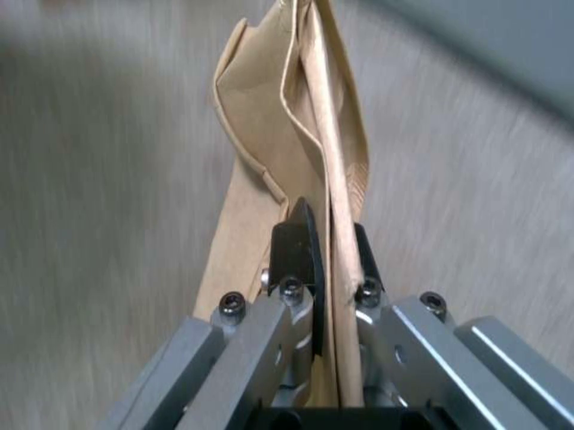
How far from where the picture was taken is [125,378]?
181 mm

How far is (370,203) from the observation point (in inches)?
11.19

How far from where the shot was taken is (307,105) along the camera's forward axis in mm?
134

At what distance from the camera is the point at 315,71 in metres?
0.128

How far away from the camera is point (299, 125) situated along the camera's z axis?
0.132 metres
